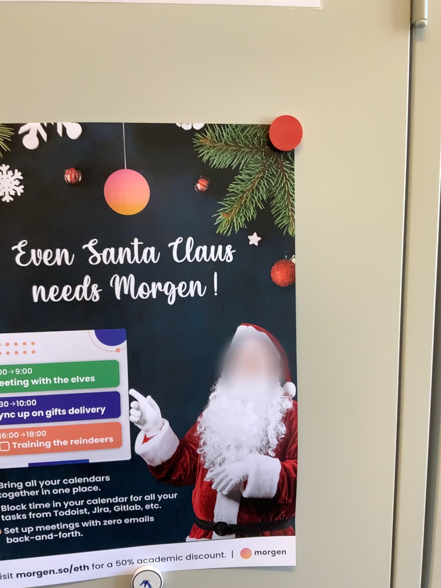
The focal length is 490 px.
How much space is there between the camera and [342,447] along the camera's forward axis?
485mm

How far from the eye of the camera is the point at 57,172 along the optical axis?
0.42m

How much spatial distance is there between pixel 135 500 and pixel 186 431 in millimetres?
82

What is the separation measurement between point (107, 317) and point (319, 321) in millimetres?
194

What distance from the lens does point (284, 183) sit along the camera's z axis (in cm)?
44

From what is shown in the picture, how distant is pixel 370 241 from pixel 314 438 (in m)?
0.20

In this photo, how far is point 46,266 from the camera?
43cm

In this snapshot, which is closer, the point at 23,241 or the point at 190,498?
the point at 23,241

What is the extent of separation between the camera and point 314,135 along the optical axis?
17.3 inches

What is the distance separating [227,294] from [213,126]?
0.48ft

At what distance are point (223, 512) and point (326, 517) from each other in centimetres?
10

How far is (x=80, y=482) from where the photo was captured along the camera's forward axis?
45 cm

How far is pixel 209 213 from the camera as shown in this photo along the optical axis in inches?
17.1

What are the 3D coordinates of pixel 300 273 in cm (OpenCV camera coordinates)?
(8, -1, 46)

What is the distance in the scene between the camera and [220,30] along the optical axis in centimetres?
42

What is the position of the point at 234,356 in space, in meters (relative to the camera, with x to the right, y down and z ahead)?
(0.01, 0.06, 0.45)

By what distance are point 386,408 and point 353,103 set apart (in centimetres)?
29

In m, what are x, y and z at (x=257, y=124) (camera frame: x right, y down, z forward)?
(0.03, -0.14, 0.43)

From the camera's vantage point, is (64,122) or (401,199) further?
(401,199)

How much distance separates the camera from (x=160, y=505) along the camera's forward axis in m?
0.46

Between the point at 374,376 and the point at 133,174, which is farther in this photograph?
the point at 374,376
